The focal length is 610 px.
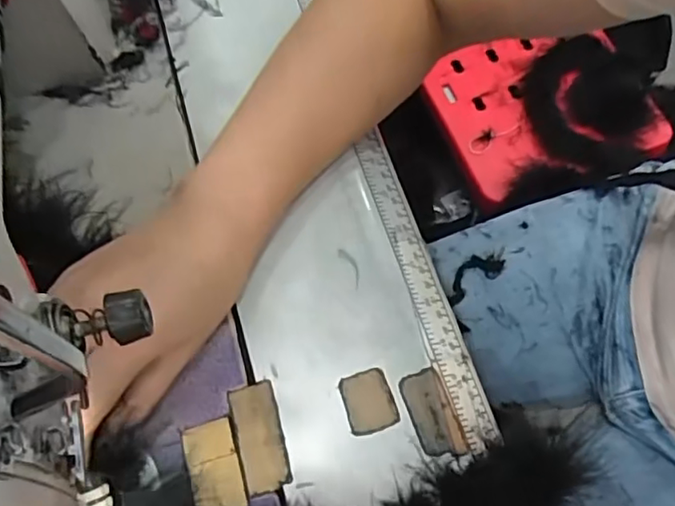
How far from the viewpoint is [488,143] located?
0.73 metres

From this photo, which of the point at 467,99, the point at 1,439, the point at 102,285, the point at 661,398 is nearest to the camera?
the point at 1,439

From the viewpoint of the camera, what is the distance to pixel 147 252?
302 millimetres

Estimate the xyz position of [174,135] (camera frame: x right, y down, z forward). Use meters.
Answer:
(-0.100, -0.073, 0.395)

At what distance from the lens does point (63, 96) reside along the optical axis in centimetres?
41.4

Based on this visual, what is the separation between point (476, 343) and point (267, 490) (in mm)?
246

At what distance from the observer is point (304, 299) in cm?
33.8

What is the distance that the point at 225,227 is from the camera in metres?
0.32

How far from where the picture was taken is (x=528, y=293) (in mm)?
486

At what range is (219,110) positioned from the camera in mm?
405

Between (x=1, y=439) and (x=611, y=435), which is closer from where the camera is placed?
(x=1, y=439)

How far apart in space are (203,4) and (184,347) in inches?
10.16

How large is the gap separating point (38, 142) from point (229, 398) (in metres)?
0.20

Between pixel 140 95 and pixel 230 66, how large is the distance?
60 millimetres

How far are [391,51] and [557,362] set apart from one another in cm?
29.5

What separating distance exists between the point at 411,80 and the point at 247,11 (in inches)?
5.64

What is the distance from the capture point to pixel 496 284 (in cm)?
49.0

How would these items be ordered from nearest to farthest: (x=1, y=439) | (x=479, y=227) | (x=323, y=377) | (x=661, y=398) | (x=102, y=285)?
(x=1, y=439) < (x=102, y=285) < (x=323, y=377) < (x=661, y=398) < (x=479, y=227)

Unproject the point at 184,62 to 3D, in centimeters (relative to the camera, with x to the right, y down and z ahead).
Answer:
(-10.0, -12.5, 41.9)

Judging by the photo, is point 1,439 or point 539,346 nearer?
point 1,439

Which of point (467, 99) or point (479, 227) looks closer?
point (479, 227)

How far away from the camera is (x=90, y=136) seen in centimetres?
39.8

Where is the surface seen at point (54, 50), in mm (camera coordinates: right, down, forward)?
(-167, -119, 386)
